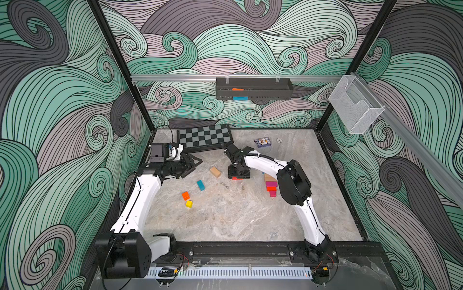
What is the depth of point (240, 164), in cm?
75.4
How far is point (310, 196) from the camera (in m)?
0.61
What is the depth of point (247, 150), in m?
0.74
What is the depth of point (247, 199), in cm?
91.4
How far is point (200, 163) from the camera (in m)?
0.77
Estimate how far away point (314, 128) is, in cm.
126.4
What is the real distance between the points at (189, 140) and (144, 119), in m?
0.35
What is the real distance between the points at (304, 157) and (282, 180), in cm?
60.7
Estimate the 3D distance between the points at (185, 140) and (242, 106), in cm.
42.8
